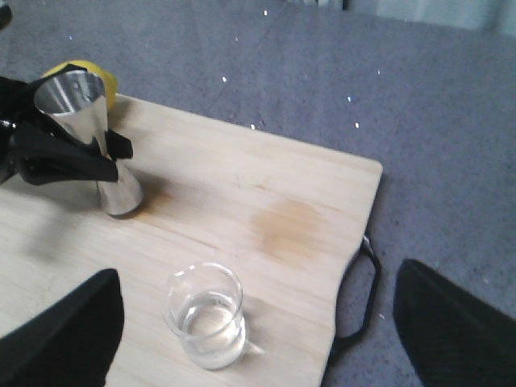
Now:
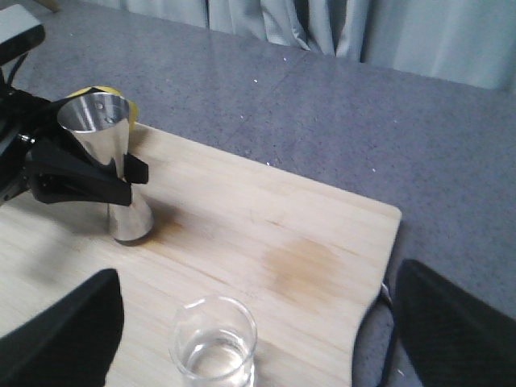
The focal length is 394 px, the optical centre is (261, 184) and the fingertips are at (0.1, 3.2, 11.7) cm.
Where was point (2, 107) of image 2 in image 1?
out of view
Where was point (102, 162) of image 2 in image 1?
[85, 142]
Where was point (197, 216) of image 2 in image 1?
[184, 185]
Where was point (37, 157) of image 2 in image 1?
[20, 142]
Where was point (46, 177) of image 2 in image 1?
[32, 160]
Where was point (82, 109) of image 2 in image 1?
[57, 90]
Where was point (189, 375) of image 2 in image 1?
[184, 336]
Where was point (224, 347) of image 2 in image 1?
[216, 306]
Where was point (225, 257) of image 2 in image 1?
[214, 223]
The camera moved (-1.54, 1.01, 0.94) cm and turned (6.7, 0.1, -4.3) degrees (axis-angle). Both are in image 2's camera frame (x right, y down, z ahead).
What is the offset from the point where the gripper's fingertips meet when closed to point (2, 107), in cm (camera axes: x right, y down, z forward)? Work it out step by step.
Same point in image 1: out of view, so can't triangulate
Depth ≈ 28.4 cm
Right of the camera ≈ -18.5 cm
Down from the camera ≈ -5.5 cm
Offset = (right, down, depth) - fingertips = (-18.5, -5.5, 28.4) - (0.1, 3.2, 11.7) = (-18.6, -8.7, 16.7) cm
Would the fingertips close on that exact spot? no
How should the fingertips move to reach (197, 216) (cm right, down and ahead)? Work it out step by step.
Same point in image 1: (184, 185)
Lens distortion: small, but the shift is too small to rely on once the turn is undone
Depth ≈ 36.5 cm
Right of the camera = (x - centre x) * depth / focal length = (197 - 261) * 36.5 / 394 = -5.9 cm
Down from the camera = (y - centre y) * depth / focal length = (216 - 184) * 36.5 / 394 = 3.0 cm
Offset = (right, down, depth) - fingertips = (-5.9, 3.0, 36.5) - (0.1, 3.2, 11.7) = (-6.0, -0.2, 24.8) cm
Would the fingertips close on that exact spot? no
